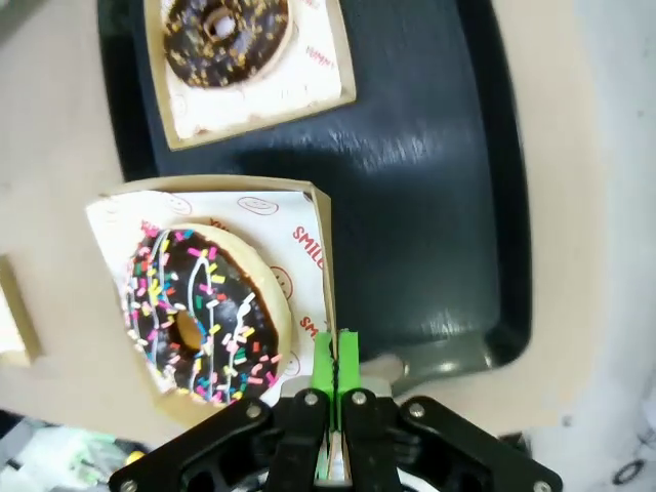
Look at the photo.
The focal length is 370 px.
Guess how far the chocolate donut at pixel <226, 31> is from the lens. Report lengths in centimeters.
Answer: 20.3
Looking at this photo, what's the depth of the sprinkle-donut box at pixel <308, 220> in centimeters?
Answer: 14.4
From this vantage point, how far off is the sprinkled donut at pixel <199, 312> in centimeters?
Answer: 14.9
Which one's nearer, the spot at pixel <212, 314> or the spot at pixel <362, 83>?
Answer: spot at pixel <212, 314>
